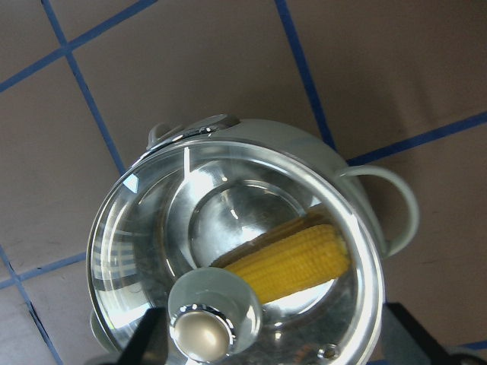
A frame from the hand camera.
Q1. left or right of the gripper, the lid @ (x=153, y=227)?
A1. left

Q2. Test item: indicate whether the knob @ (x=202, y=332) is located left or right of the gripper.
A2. left

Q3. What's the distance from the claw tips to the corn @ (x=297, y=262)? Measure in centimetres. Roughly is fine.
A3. approx. 15cm

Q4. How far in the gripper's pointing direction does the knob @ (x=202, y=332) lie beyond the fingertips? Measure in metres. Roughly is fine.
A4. approx. 0.06m

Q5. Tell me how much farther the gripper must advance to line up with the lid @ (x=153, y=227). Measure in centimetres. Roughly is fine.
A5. approx. 18cm

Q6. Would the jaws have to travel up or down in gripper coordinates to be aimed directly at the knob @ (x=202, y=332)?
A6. down

